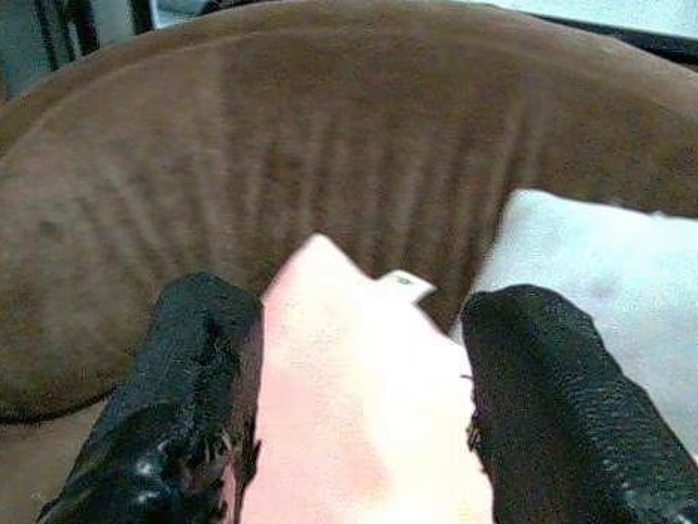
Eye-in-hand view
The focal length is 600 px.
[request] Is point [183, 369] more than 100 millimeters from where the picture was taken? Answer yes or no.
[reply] No
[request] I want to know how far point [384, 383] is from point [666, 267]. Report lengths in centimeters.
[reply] Just about 20.1 centimeters.
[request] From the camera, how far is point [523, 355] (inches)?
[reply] The depth is 3.2 inches.
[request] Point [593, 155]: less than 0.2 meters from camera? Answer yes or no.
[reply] No
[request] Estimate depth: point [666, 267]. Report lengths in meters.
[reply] Close to 0.364 meters.
